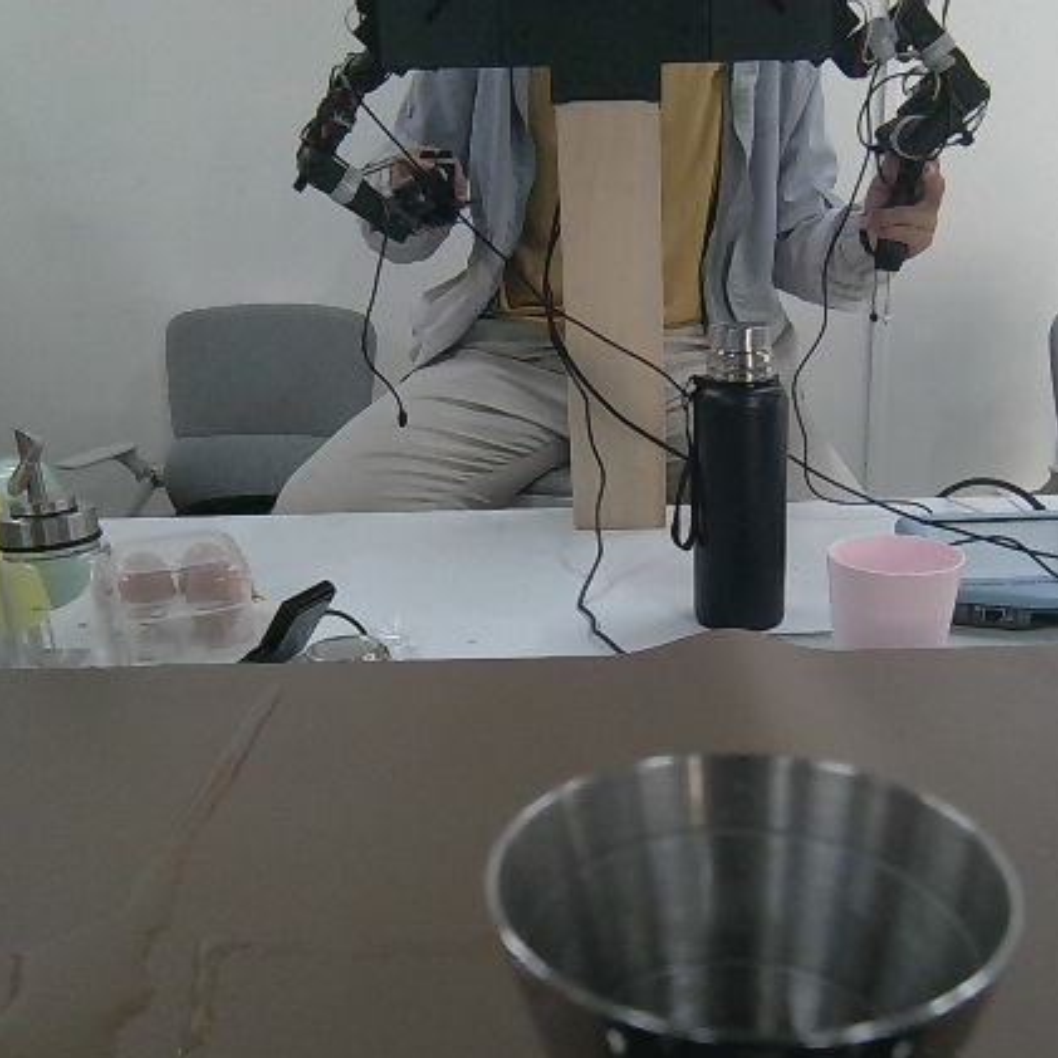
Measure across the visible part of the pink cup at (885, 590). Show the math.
Real size ≈ 6.8 cm
Edge pixels: (830, 590), (956, 590)
Apparent size = 956 - 830 = 126 px
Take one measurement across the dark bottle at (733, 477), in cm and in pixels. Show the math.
Real size ≈ 6.9 cm
Edge pixels: (692, 477), (785, 477)
Apparent size = 785 - 692 = 93 px
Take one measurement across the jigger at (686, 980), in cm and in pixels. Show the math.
Real size ≈ 7.6 cm
Edge pixels: (521, 980), (993, 980)
Apparent size = 993 - 521 = 472 px
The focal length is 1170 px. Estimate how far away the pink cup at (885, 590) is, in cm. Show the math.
Distance from the camera = focal length * real size / apparent size = 1170 * 6.8 / 126 = 63.1 cm
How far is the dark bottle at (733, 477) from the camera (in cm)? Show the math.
Distance from the camera = focal length * real size / apparent size = 1170 * 6.9 / 93 = 86.8 cm
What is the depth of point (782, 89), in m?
1.522
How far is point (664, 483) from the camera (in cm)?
117.0
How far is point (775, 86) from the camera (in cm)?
150.7
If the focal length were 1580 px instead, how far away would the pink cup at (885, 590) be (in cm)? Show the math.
Distance from the camera = focal length * real size / apparent size = 1580 * 6.8 / 126 = 85.3 cm
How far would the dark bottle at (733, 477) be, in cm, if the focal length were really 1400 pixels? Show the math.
Distance from the camera = focal length * real size / apparent size = 1400 * 6.9 / 93 = 103.9 cm
